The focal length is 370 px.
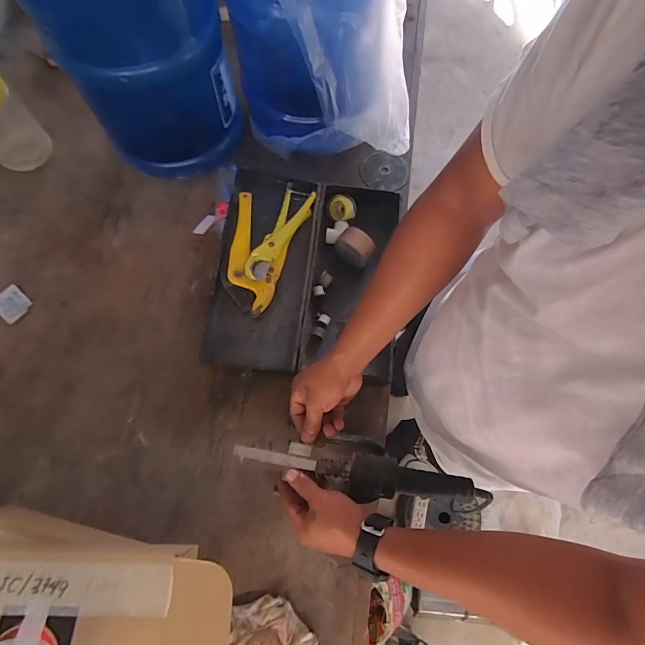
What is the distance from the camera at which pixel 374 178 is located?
0.791 metres

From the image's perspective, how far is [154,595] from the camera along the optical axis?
1.314 feet

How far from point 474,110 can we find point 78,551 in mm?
2091

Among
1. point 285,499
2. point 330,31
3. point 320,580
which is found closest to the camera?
point 285,499

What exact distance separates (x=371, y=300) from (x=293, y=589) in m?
0.438

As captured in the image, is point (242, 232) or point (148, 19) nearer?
point (148, 19)

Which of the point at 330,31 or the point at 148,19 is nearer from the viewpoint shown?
the point at 148,19

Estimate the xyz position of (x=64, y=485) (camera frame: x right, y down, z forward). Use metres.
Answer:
(-0.395, 0.250, 0.580)

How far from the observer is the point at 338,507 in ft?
1.448

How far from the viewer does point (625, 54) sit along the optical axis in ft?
0.655

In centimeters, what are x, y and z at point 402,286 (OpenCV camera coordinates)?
(9.8, -4.4, 45.6)

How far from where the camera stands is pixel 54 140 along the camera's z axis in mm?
812

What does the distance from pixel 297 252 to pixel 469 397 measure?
0.413 meters

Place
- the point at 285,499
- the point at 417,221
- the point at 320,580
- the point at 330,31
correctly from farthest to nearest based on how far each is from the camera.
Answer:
the point at 330,31 > the point at 320,580 > the point at 285,499 > the point at 417,221

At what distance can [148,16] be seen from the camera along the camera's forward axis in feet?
1.695

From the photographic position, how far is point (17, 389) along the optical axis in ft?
2.089

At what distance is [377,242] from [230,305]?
1.027ft

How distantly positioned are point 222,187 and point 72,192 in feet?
0.960

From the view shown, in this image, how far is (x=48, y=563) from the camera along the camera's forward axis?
418 mm

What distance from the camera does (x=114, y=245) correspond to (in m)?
0.727

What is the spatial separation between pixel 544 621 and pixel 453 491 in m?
0.171

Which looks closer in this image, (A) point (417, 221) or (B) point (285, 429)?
(A) point (417, 221)

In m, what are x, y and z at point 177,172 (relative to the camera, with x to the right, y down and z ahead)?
(-0.284, -0.295, 0.761)
